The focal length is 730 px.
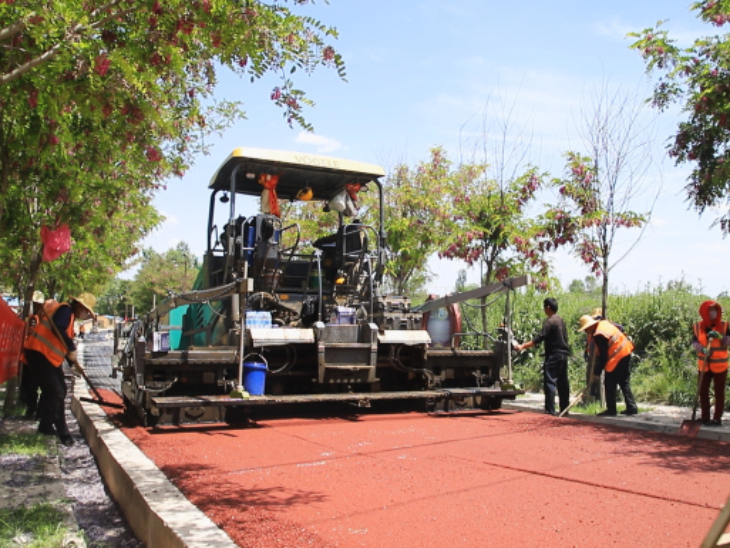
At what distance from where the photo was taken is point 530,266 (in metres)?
13.4

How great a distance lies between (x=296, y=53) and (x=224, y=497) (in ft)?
11.7

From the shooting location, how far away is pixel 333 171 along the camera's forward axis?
33.1 feet

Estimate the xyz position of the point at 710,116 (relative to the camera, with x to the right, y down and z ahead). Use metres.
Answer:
(4.12, -1.88, 8.53)

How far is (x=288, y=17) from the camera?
18.9 feet

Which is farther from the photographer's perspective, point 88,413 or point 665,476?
point 88,413

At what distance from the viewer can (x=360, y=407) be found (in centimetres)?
1039

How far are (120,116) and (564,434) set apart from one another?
564cm

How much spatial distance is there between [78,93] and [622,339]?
7.61m

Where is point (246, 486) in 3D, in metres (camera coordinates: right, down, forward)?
(-0.85, 1.54, 5.33)

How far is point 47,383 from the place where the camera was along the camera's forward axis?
25.4 feet

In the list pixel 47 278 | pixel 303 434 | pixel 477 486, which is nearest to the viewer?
pixel 477 486

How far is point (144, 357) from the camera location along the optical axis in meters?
8.25

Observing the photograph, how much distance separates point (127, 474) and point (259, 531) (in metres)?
1.58

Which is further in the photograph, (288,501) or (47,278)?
(47,278)

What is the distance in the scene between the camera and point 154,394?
327 inches

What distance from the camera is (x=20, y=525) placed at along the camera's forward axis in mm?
4533

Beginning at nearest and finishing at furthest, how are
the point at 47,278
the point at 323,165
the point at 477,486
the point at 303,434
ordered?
the point at 477,486
the point at 303,434
the point at 323,165
the point at 47,278

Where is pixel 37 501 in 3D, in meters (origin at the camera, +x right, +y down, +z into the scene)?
(-2.29, 1.60, 5.21)

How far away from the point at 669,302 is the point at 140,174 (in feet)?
33.7

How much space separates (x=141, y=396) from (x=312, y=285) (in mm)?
2983

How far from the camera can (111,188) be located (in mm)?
9728

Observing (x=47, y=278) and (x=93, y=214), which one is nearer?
(x=93, y=214)
